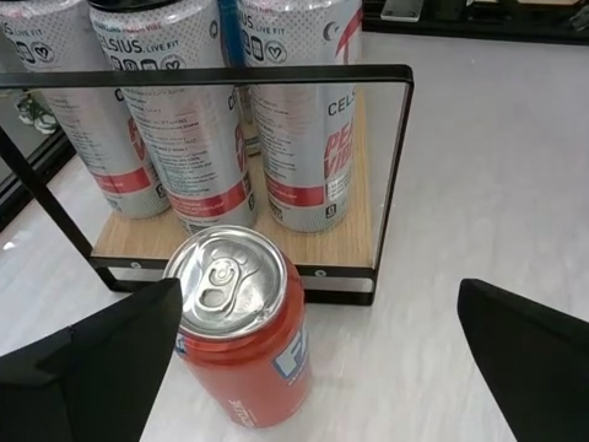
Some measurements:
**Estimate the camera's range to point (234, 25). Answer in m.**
About 0.191 m.

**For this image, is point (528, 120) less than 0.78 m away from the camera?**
Yep.

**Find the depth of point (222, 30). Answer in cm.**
About 18.6 cm.

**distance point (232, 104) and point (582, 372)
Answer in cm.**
About 18.5 cm.

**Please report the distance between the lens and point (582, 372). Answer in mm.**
About 69 mm.

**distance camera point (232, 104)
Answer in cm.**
About 20.9 cm.

